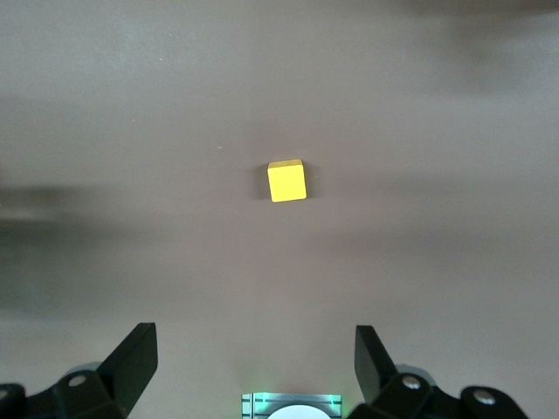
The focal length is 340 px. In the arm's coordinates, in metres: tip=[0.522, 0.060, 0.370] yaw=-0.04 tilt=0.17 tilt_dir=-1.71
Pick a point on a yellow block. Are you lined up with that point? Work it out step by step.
Yellow block: at (286, 175)
Spot straight below the gripper: (275, 188)
Gap right in the picture: about 0.015 m
Gap up in the picture: about 0.019 m
Picture right, in the arm's axes = (cos(yaw), sin(yaw)) = (cos(-0.04), sin(-0.04)) = (0.999, -0.040)
Picture up, in the arm's axes = (-sin(yaw), cos(yaw)) = (0.040, 0.999)
Move = gap right * picture right + gap up * picture up = 0.015 * (0.999, -0.040) + 0.019 * (0.040, 0.999) = (0.016, 0.018) m
New position = tip + move = (0.522, 0.060) + (0.016, 0.018) = (0.538, 0.078) m
Length of the move = sqrt(0.016^2 + 0.018^2) = 0.024 m
Lined up (within 0.02 m)? 0.024 >= 0.02, so no
